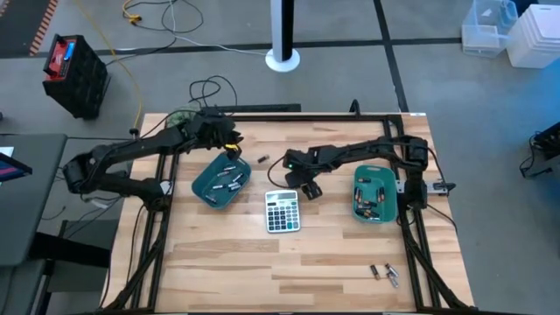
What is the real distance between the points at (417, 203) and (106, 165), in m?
0.915
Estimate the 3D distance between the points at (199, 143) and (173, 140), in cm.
8.3
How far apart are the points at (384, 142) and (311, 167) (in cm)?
22.8
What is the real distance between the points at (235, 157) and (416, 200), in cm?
59.8
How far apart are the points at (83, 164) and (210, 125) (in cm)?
32.8
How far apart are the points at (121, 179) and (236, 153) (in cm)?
33.9
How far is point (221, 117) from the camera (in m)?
0.863
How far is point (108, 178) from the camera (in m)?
0.761
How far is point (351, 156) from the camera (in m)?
0.767
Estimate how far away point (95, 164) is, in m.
0.664
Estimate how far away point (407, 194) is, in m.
0.901
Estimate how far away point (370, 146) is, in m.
0.736
